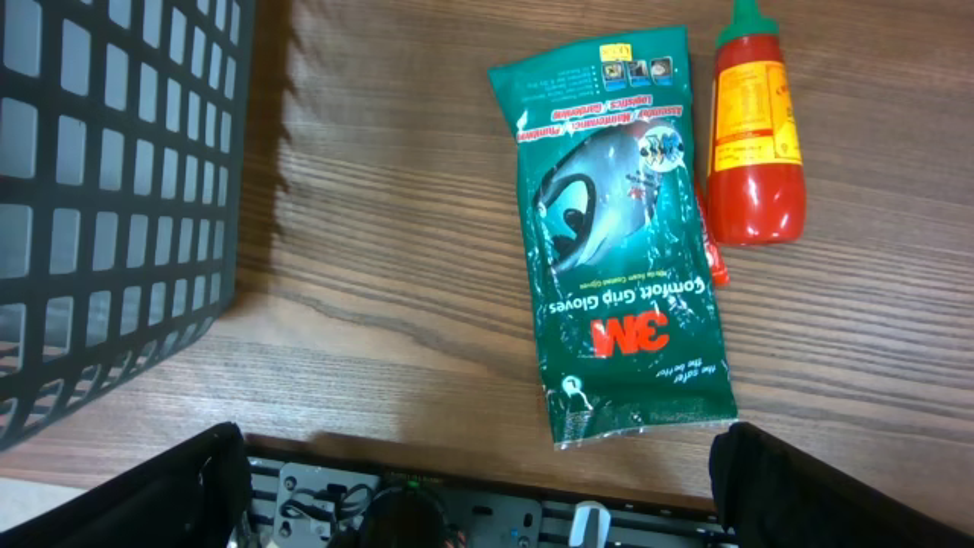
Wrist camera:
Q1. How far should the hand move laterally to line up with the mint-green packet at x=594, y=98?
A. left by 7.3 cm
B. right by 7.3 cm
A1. B

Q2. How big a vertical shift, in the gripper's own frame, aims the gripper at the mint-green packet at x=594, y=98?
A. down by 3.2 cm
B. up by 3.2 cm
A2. B

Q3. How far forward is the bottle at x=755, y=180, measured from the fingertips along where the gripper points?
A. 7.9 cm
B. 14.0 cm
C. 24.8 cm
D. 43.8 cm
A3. C

